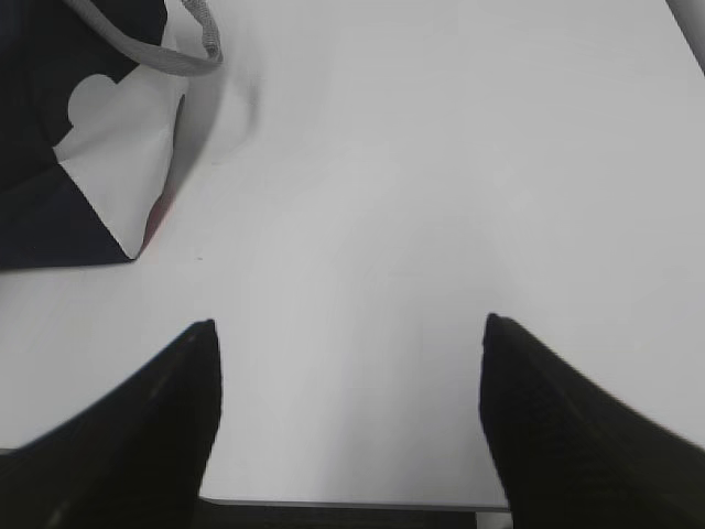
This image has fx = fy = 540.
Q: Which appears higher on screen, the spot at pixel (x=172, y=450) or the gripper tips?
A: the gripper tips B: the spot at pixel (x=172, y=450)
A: A
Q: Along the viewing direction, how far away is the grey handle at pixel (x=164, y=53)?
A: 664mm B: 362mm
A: B
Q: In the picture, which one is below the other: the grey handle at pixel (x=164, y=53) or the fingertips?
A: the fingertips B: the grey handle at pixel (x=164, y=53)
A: A
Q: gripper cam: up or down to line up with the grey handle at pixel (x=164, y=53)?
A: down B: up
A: B
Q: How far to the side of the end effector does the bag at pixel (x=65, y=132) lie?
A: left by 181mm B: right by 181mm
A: A
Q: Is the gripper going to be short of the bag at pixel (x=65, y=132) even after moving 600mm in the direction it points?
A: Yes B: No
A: B
